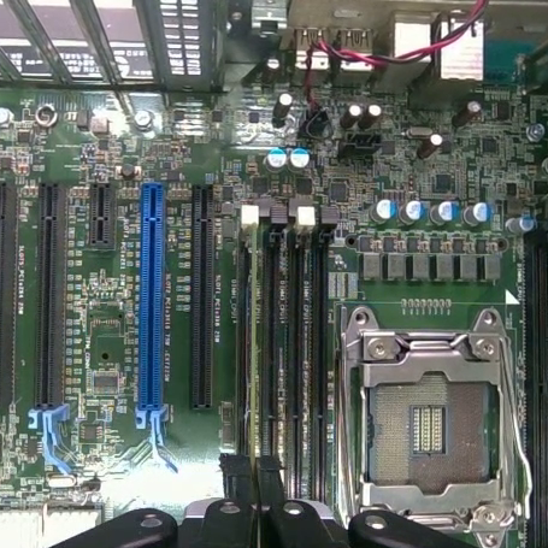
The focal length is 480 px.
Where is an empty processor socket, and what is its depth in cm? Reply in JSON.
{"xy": [431, 423], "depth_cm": 19.8}
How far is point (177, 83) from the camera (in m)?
0.196
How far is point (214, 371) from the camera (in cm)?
19.7
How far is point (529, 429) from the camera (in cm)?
20.1
